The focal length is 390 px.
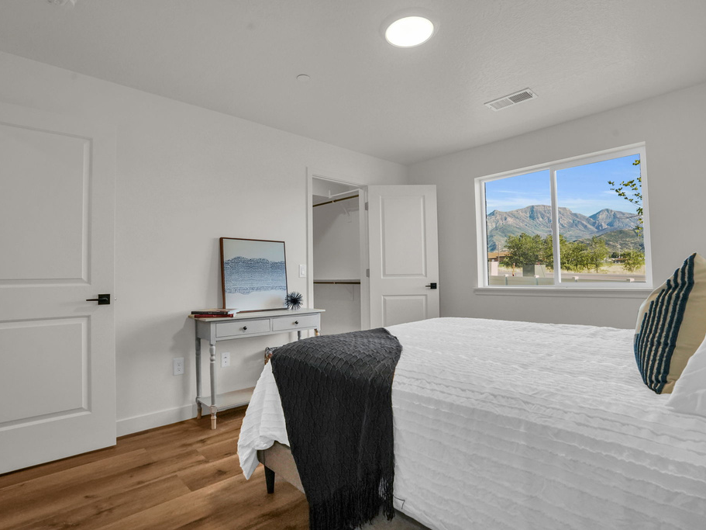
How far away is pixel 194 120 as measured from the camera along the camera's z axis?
308cm

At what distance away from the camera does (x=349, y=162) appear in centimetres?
424

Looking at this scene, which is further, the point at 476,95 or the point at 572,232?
the point at 572,232

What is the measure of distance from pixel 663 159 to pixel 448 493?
10.7 feet

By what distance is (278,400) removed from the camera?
5.49 feet

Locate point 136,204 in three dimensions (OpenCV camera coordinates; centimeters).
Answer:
(-154, -43, 276)

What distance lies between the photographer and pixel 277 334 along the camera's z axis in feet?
11.3

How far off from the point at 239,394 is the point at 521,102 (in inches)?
126

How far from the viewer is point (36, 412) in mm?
2204

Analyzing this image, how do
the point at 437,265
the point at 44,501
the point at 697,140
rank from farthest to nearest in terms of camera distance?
the point at 437,265 > the point at 697,140 > the point at 44,501

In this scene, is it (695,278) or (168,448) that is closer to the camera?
(695,278)

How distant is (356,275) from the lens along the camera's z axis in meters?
5.22

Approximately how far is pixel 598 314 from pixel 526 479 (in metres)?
2.95

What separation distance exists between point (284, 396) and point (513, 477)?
35.8 inches

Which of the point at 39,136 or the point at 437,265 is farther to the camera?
the point at 437,265

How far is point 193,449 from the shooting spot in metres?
2.37

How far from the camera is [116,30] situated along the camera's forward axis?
2.15 metres

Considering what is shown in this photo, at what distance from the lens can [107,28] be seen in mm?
2123

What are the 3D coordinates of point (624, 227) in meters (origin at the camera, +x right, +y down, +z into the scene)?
(2.35, -0.32, 3.40)

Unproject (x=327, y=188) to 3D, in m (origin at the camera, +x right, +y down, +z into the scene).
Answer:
(-0.36, -1.07, 5.46)

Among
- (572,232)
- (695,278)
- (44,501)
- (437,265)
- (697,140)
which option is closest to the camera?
(695,278)

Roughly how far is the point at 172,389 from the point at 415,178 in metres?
3.51

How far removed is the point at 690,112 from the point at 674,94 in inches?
7.4
